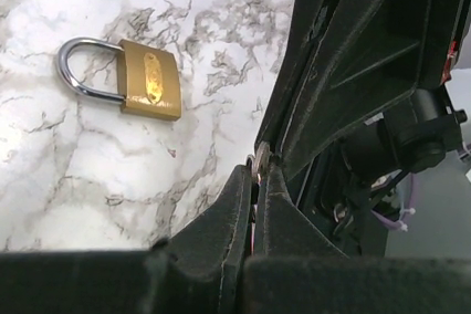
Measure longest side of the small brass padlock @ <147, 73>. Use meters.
Best guess, 0.099 m.
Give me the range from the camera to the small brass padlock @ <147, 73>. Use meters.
The camera is 0.363 m from the small brass padlock @ <147, 73>.
